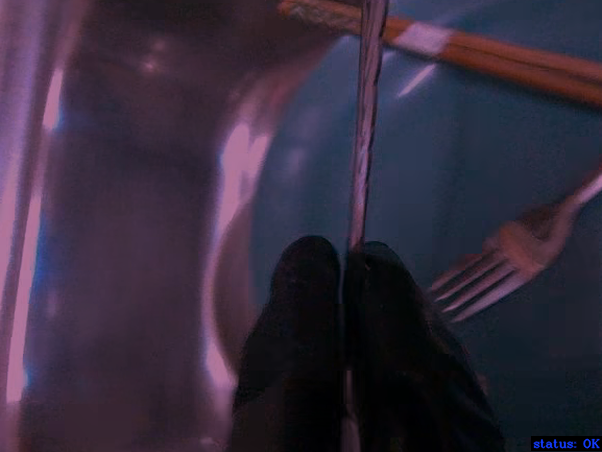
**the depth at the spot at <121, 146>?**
29.6 cm

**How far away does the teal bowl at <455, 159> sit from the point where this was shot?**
17.6 cm

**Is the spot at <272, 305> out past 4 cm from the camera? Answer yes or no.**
Yes

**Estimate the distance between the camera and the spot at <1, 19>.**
33.0 cm

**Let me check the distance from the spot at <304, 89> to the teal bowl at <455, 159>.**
8.1 cm

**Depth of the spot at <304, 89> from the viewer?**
20.8 cm

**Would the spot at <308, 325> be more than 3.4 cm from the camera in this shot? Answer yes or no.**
Yes

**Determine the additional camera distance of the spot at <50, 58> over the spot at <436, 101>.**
8.8 cm

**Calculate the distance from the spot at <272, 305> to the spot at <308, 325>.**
1.0 cm

